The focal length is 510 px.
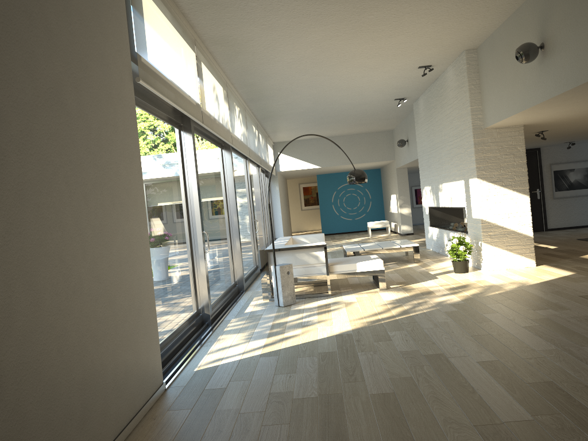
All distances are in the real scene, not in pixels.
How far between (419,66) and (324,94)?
1.88 meters

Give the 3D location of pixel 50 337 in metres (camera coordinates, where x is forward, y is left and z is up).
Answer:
(2.08, 0.99, -0.50)

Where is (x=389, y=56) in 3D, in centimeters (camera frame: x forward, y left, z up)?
(694, -130, 214)

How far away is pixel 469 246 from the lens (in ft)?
22.9

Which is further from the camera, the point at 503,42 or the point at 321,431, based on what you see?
the point at 503,42

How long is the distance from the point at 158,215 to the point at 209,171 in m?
1.97

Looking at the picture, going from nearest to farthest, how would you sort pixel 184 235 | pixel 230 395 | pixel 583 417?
pixel 583 417
pixel 230 395
pixel 184 235

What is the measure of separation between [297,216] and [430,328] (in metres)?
17.8

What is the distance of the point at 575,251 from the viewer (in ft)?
26.7

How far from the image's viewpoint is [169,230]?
4.64 metres

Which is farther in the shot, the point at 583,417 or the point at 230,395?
the point at 230,395

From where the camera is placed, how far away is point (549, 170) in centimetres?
1185

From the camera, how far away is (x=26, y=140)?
2.04 meters

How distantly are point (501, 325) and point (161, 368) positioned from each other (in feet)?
8.89

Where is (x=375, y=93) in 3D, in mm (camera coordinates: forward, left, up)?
(9316, -1497, 2197)

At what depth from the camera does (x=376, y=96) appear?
959 centimetres

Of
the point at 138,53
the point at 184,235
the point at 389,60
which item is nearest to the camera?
the point at 138,53

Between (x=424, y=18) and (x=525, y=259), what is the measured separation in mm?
3569

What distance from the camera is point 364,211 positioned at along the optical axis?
1817 cm

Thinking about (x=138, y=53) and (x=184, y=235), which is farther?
(x=184, y=235)

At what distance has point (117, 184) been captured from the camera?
9.64 ft

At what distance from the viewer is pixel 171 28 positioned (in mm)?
4411

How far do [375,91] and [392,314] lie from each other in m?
5.22
